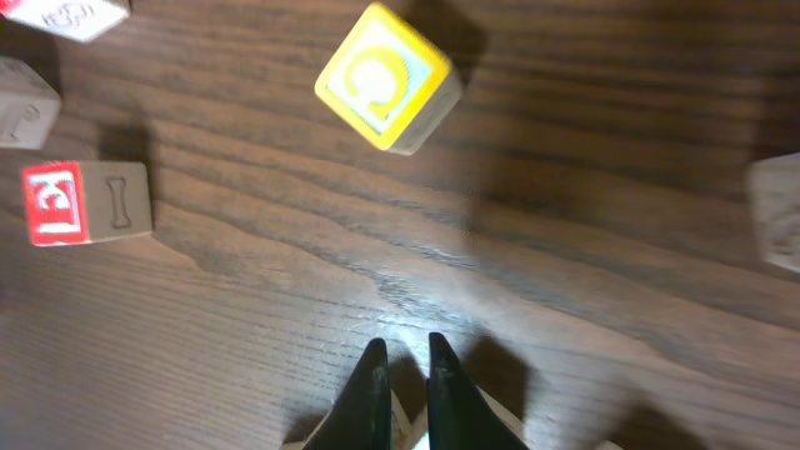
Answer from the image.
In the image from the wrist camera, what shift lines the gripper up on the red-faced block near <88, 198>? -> left: 11.3 centimeters, then up: 1.8 centimeters
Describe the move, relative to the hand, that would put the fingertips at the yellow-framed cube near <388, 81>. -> left: 0.2 centimeters, then up: 6.0 centimeters, then forward: 4.5 centimeters
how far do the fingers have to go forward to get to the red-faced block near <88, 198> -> 6.5 centimeters
